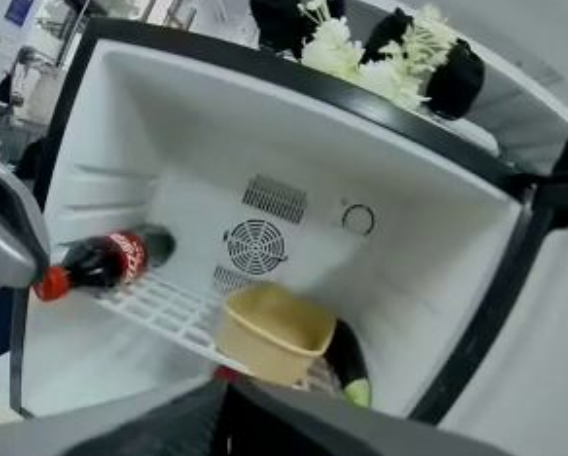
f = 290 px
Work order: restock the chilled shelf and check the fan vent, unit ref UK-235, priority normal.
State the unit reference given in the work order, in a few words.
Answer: UK-235
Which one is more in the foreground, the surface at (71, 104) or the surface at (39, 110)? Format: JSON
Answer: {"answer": "surface at (71, 104)"}
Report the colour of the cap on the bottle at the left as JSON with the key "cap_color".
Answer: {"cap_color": "red"}
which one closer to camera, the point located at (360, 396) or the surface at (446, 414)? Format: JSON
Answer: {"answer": "surface at (446, 414)"}
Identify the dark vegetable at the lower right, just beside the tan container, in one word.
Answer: eggplant
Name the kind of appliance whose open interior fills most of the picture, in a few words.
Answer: a small refrigerator
